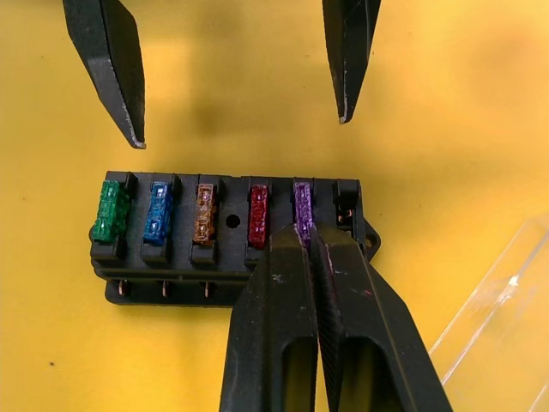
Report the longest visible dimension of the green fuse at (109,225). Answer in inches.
0.8 inches
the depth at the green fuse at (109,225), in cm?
10.2 centimetres
